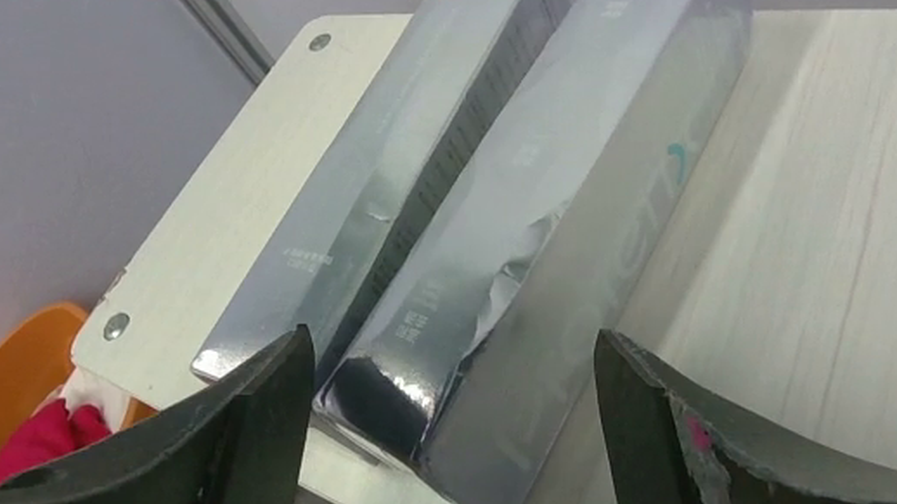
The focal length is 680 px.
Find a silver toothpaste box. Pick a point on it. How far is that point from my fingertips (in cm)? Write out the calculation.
Where the fingertips would meet: at (453, 347), depth ≈ 14.9 cm
Silver toothpaste box: at (459, 381), depth ≈ 13.9 cm
Ahead = object depth - fingertip depth = 13.9 - 14.9 = -1.0 cm
Right of the fingertips ≈ 0.1 cm
Down from the fingertips ≈ 0.6 cm
Straight-line distance = √(ahead² + right² + down²) = √((-1.0)² + 0.1² + 0.6²) = 1.2 cm
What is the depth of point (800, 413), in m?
0.156
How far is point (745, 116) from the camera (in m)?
0.209
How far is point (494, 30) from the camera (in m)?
0.203
